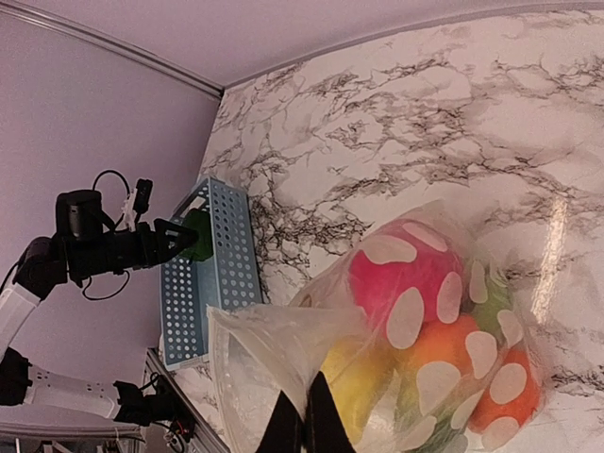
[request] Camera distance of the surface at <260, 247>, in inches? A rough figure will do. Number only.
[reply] 20
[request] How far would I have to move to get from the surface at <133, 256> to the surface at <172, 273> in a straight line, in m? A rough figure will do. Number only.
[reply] 0.16
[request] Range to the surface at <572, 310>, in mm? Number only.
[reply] 195
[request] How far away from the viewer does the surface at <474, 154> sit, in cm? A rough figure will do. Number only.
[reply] 29
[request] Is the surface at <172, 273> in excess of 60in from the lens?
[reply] no
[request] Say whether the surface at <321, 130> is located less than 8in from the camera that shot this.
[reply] no
